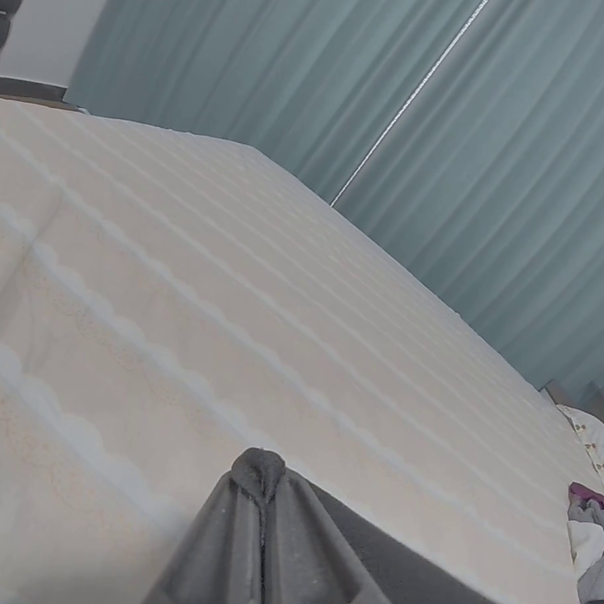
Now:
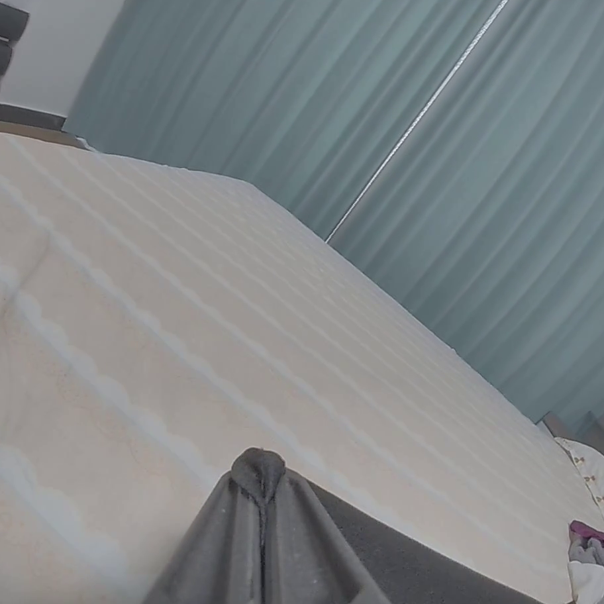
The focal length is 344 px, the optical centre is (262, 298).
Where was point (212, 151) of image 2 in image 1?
[215, 118]
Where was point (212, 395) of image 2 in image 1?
[222, 336]
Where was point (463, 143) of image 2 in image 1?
[469, 108]
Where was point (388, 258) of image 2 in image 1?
[394, 223]
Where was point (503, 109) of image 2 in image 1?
[510, 75]
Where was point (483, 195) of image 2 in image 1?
[488, 161]
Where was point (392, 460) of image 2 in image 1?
[395, 407]
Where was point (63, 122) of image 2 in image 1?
[64, 93]
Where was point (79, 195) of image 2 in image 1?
[88, 155]
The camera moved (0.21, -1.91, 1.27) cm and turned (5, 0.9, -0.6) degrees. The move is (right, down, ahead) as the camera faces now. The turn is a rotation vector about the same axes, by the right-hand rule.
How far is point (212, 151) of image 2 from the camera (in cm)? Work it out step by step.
Match in image 1: (215, 118)
Lens distortion: too large to triangulate
Depth ≈ 150.1 cm
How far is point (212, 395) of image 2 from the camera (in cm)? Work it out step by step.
Match in image 1: (222, 336)
Lens distortion: small
With the camera's turn undone = (222, 336) rotated by (-5, -0.9, 0.6) degrees = (215, 366)
Parallax in y = 366 − 395 = -29 px
Pixels from centre = 366 − 298 = 68 px
Depth = (focal length × move down − pixels from centre × move ahead) ÷ parallax = (344 × (-1.91) − 68 × 1.27) ÷ (-29) = (-657.04 − 86.36) ÷ (-29) = -743.4 ÷ (-29) = 25.6 cm
